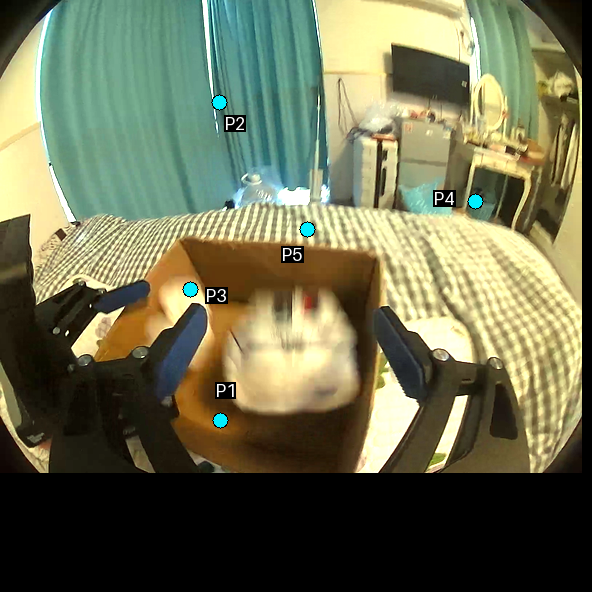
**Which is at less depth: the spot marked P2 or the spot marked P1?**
the spot marked P1

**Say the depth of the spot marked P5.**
38.0 centimeters

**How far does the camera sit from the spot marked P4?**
129.4 centimeters

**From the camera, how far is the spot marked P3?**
25.3 centimeters

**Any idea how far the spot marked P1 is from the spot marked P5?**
31.1 centimeters

